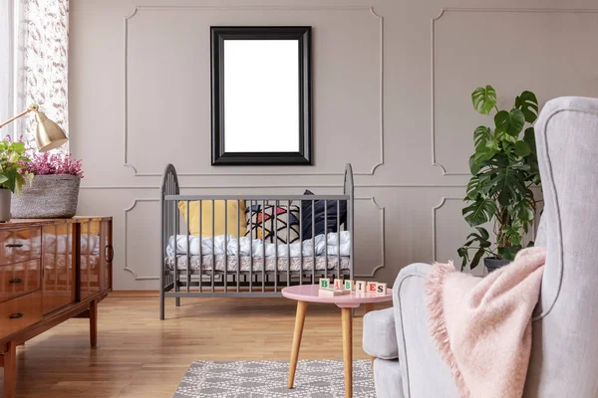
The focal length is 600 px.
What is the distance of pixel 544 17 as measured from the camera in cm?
427

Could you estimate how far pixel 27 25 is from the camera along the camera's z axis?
11.4 ft

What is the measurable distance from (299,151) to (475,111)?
4.19 feet

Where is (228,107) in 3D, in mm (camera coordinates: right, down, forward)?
(-494, -641, 4219)

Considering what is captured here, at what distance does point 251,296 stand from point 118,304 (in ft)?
3.32

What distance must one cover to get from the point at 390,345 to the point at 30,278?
131 centimetres

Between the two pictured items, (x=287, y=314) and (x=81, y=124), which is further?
(x=81, y=124)

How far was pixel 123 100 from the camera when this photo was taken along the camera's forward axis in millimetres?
4230

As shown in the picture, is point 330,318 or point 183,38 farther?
point 183,38

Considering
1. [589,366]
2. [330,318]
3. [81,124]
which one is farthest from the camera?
[81,124]

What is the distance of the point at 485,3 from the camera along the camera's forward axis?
167 inches

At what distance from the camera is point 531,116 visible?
394 cm

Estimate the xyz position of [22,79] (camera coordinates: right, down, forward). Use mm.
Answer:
(-1576, -685, 3422)

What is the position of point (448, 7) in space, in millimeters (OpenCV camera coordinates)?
(1064, -1361, 4258)

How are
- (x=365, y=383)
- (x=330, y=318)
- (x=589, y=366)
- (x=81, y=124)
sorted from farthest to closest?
1. (x=81, y=124)
2. (x=330, y=318)
3. (x=365, y=383)
4. (x=589, y=366)

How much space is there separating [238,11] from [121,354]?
2641 millimetres

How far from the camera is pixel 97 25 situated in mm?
4227

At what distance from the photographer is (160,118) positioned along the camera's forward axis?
423 cm

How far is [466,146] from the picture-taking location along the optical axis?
13.9 feet

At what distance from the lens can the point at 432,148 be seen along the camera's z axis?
423cm

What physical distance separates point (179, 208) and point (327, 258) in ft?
3.64

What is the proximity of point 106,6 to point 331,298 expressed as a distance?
3207 mm

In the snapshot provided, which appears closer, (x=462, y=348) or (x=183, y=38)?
(x=462, y=348)
